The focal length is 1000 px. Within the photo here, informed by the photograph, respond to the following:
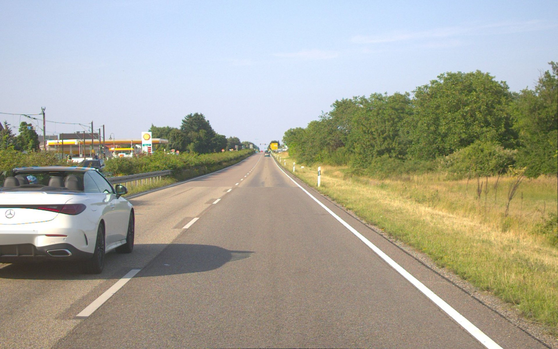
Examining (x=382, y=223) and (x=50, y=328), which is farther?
(x=382, y=223)

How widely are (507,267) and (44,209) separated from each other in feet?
22.5

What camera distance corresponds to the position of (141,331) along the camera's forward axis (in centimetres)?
866

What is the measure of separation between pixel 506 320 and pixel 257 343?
2.70 metres

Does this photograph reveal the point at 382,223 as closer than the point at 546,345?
No

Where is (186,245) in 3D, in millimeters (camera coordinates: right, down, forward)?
(-1554, 1262, 17095)

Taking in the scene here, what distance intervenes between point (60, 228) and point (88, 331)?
2464 millimetres

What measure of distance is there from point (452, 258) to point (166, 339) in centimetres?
759

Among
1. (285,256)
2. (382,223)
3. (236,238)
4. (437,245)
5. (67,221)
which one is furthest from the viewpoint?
(382,223)

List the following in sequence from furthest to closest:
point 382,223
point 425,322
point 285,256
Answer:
point 382,223, point 285,256, point 425,322

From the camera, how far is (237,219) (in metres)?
24.2

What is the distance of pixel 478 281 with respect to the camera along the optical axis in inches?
480

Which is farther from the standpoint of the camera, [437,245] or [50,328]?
[437,245]

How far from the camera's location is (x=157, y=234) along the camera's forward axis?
19.1 metres

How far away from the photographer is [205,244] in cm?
1711

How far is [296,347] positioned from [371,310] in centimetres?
207

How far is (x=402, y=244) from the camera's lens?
57.3 feet

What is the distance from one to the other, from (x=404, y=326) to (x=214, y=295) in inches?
102

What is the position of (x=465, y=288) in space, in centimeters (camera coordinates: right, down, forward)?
(223, 138, 1181)

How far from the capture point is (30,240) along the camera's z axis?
1092cm

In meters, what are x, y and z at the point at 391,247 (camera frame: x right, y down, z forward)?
(1.93, 1.27, 16.77)

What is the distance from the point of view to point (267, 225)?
2180 centimetres

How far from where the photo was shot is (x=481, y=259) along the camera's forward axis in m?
15.0
